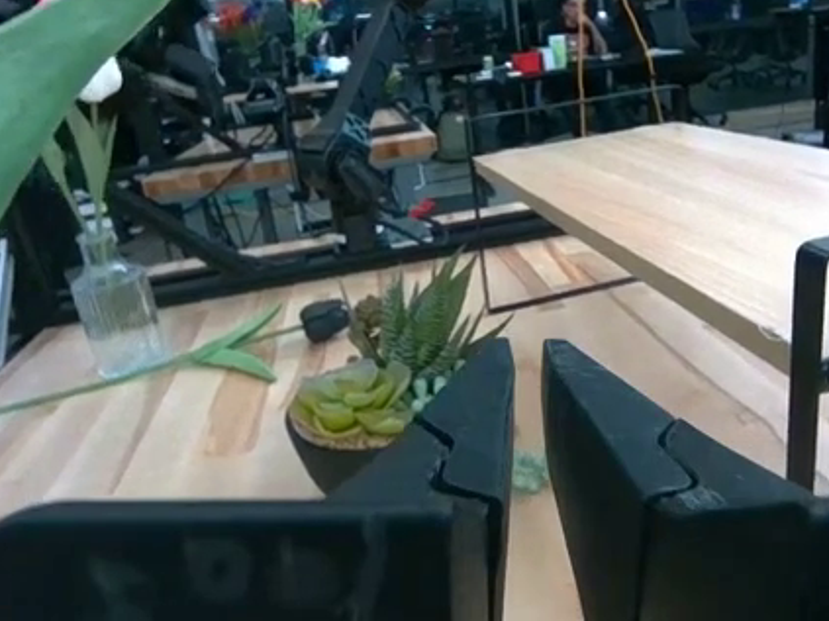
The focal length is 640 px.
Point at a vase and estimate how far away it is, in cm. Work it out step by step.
Pixel: (114, 298)
Edge pixels: (93, 230), (136, 369)
Span in pixels = √((136 − 93)² + (369 − 230)²) = 145 px
Real span ≈ 13.0 cm
Distance = focal length × real span ÷ span in pixels = 640 × 13.0 ÷ 145 = 57.4 cm
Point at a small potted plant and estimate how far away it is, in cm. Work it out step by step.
Pixel: (353, 408)
Edge pixels: (296, 449), (471, 274)
Span in pixels = √((471 − 296)² + (449 − 274)²) = 247 px
Real span ≈ 13.8 cm
Distance = focal length × real span ÷ span in pixels = 640 × 13.8 ÷ 247 = 35.8 cm
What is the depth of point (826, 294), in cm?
17.4
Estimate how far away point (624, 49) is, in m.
3.77
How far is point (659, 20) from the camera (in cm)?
379.4
